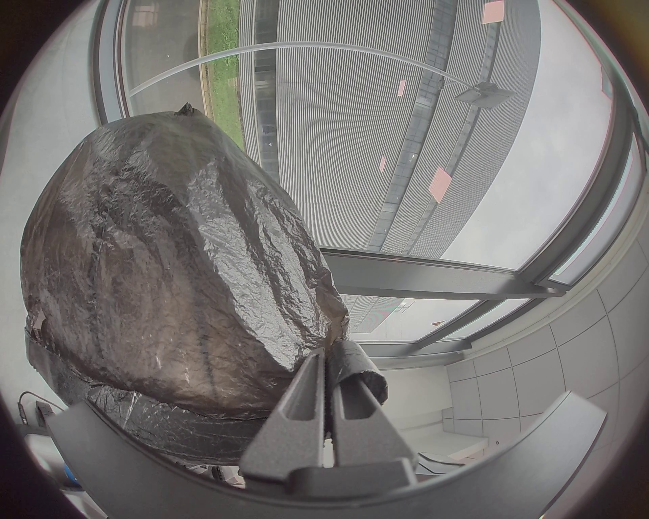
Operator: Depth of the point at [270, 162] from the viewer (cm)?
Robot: About 46.5 centimetres
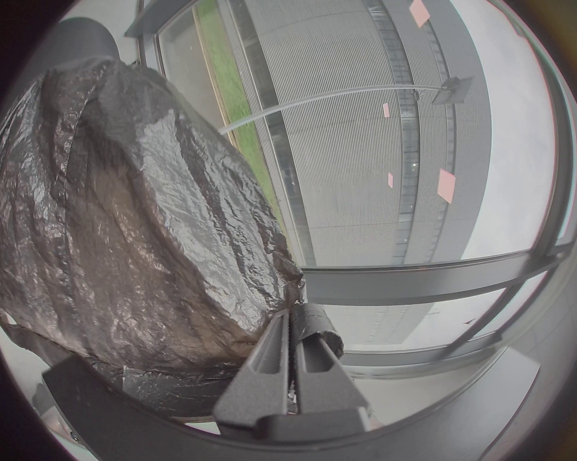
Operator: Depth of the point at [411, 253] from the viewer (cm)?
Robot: About 59.5 centimetres
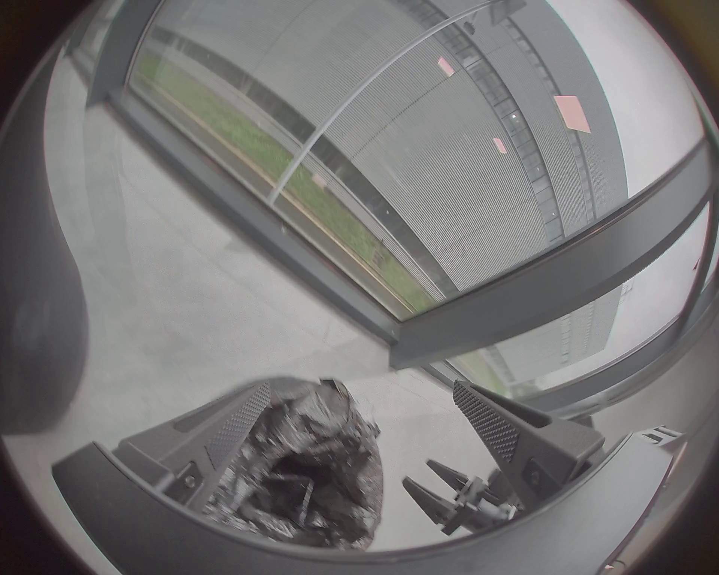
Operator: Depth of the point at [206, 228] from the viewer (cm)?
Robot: About 38.3 centimetres
